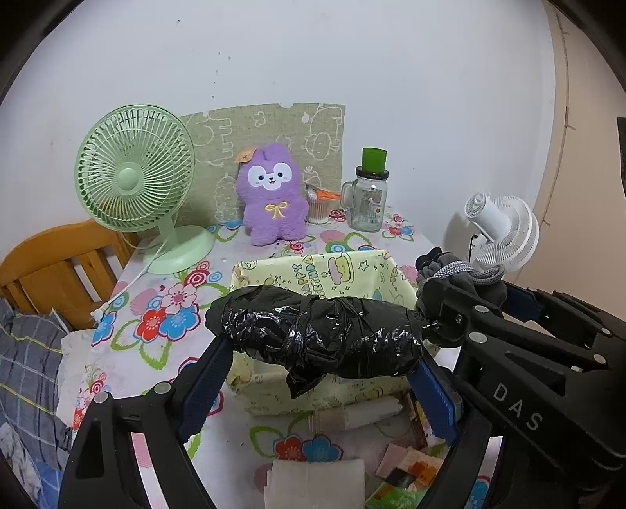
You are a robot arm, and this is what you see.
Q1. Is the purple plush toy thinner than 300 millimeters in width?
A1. yes

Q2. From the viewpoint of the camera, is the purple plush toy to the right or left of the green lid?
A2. left

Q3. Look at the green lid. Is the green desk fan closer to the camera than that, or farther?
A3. closer

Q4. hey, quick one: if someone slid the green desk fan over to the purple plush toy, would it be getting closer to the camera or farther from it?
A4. farther

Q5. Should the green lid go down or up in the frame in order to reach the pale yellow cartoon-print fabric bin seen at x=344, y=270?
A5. down

